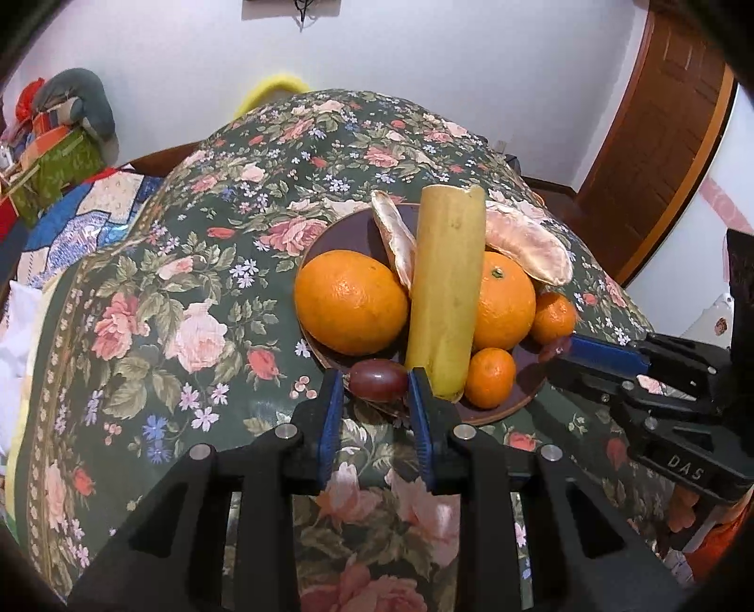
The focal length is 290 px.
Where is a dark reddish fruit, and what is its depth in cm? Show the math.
Pixel: (375, 379)
Opposite edges: (378, 358), (378, 402)
Size in pixels = 402 - 358 = 44 px
True size ≈ 2.0 cm
Distance from the camera = focal length × true size / size in pixels = 290 × 2.0 / 44 = 13.2 cm
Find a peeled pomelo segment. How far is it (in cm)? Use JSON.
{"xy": [514, 234], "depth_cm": 17.7}
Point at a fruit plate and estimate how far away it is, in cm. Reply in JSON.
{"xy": [354, 232], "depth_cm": 22.9}
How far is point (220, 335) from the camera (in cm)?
16.3
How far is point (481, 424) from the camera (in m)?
0.143
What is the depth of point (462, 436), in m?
0.075
